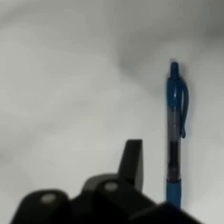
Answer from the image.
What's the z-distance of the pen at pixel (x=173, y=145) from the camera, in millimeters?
251 mm
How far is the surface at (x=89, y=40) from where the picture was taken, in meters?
0.237 m
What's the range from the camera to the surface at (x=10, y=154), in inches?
11.0 in
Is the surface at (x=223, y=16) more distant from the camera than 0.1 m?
Yes
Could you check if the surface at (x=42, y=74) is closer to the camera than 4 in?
No
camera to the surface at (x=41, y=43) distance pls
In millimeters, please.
242 mm
